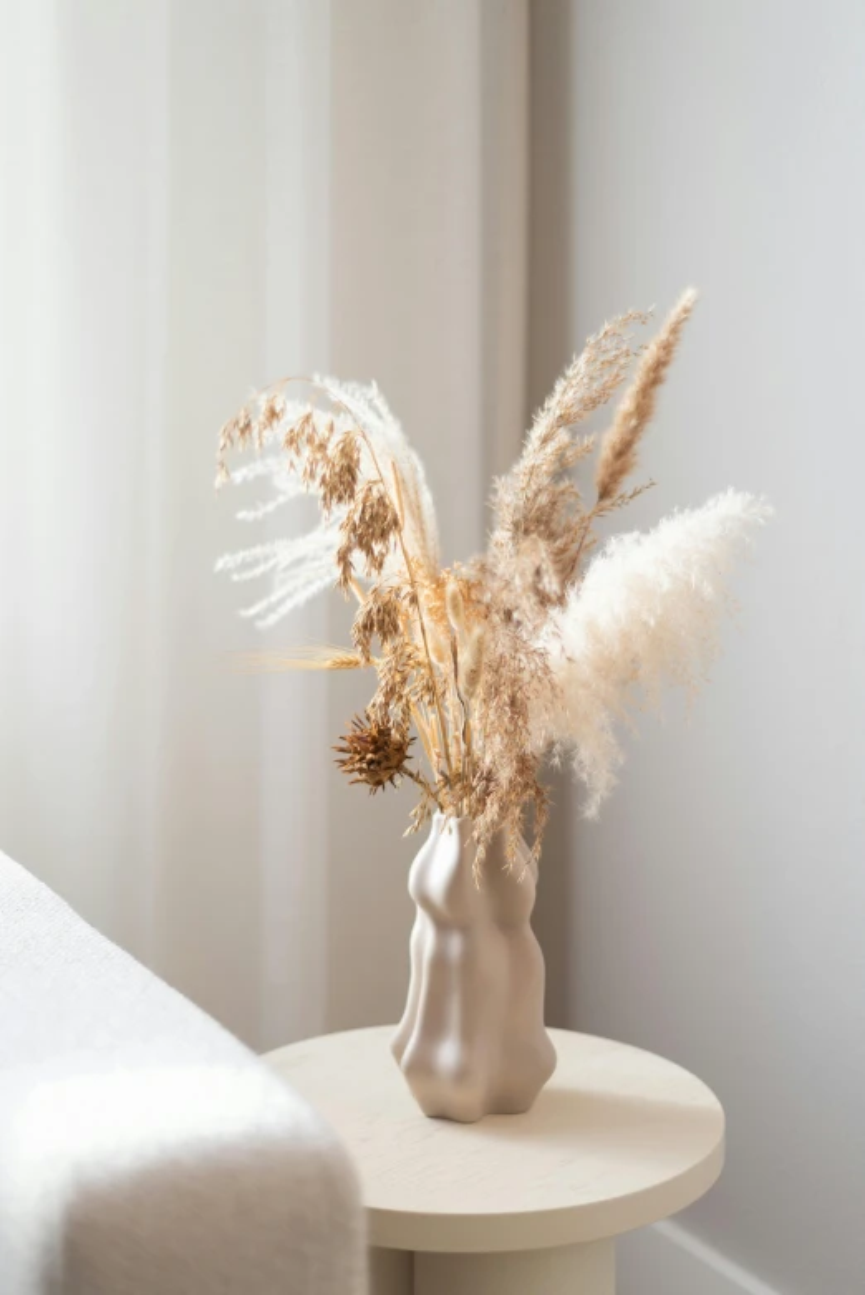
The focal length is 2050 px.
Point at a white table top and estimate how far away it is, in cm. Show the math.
Position in the image: (517, 1163)
Edge pixels: (269, 1063), (723, 1160)
Span in the image = √((723 - 269)² + (1160 - 1063)²) = 464 px
Actual span ≈ 38.1 cm
Distance from the camera = focal length × actual span / span in the image = 2050 × 38.1 / 464 = 168.3 cm
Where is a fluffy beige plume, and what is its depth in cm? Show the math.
Position in the image: (642, 626)
Edge pixels: (565, 749), (728, 491)
Span in the image = √((728 - 565)² + (749 - 491)²) = 305 px
Actual span ≈ 23.9 cm
Distance from the camera = focal length × actual span / span in the image = 2050 × 23.9 / 305 = 160.6 cm
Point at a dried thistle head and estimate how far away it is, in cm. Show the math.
Position in the image: (373, 752)
Edge pixels: (345, 734), (406, 775)
Span in the image = √((406 - 345)² + (775 - 734)²) = 73 px
Actual span ≈ 6.1 cm
Distance from the camera = focal length × actual span / span in the image = 2050 × 6.1 / 73 = 171.3 cm
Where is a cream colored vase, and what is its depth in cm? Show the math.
Position in the image: (474, 984)
Edge pixels: (464, 818), (478, 1116)
Span in the image = √((478 - 464)² + (1116 - 818)²) = 298 px
Actual span ≈ 25.0 cm
Distance from the camera = focal length × actual span / span in the image = 2050 × 25.0 / 298 = 172.0 cm
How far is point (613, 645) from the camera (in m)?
1.613
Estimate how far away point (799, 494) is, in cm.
212.1
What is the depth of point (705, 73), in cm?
224.7
